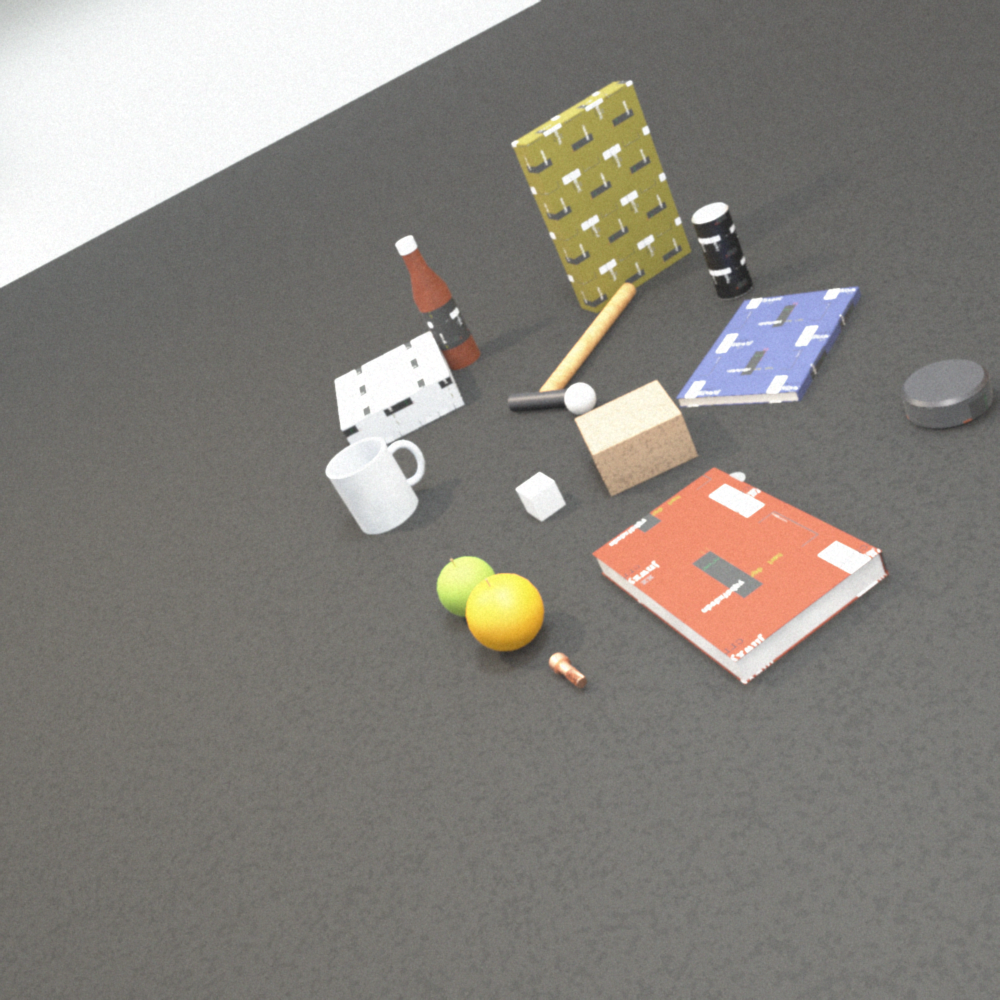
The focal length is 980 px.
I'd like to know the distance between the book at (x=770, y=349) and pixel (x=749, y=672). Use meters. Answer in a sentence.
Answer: My estimate is 0.55 meters.
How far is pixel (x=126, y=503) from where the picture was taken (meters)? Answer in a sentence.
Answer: I'd estimate 1.85 meters.
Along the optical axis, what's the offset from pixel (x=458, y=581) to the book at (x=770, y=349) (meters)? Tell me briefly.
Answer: 0.20 meters farther.
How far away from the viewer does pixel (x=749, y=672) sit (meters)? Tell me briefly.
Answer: 0.86 meters from the camera.
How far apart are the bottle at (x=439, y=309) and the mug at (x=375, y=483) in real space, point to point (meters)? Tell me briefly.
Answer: Approximately 0.44 meters.
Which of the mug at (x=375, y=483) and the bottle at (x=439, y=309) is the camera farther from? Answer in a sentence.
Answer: The farther one is the bottle.
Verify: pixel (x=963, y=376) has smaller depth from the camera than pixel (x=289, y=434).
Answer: Yes
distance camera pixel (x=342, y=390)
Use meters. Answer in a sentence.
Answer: It's about 1.67 meters away.
